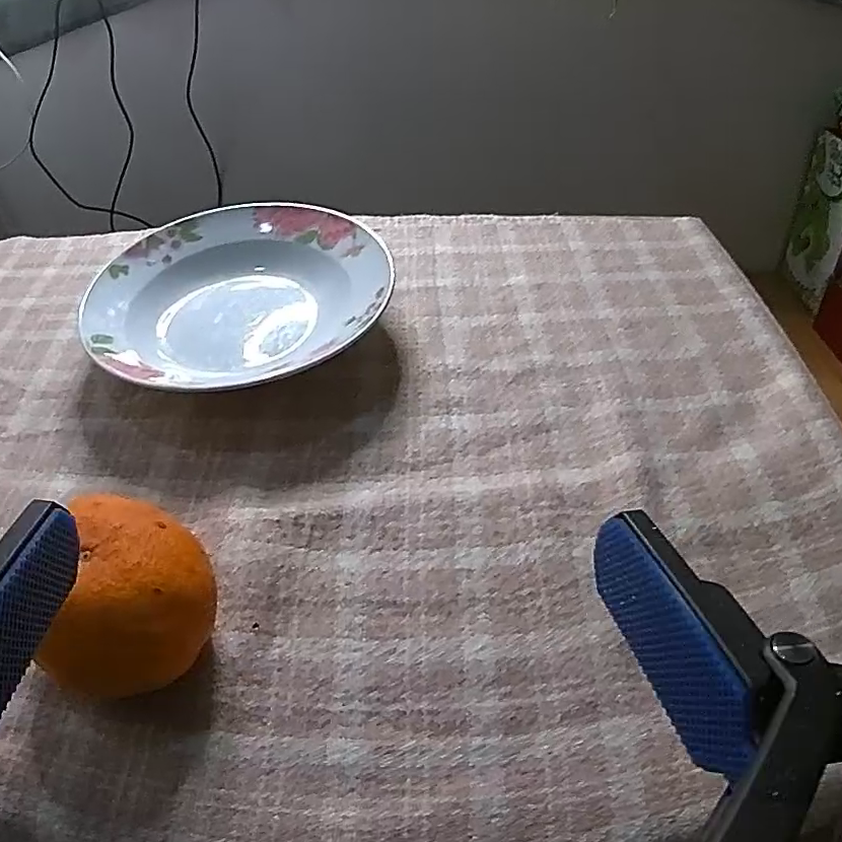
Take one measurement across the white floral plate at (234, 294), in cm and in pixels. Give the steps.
Actual size ≈ 17.8 cm
Edge pixels: (79, 336), (389, 258)
Size in the image = √((389 − 79)² + (336 − 258)²) = 320 px
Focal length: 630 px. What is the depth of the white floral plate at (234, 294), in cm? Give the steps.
Distance from the camera = focal length × actual size ÷ size in the image = 630 × 17.8 ÷ 320 = 35.0 cm
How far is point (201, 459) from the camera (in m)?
0.290
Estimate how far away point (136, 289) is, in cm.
37.2
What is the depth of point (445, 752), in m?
0.172
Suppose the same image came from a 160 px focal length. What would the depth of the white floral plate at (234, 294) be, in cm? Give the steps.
Distance from the camera = focal length × actual size ÷ size in the image = 160 × 17.8 ÷ 320 = 8.9 cm
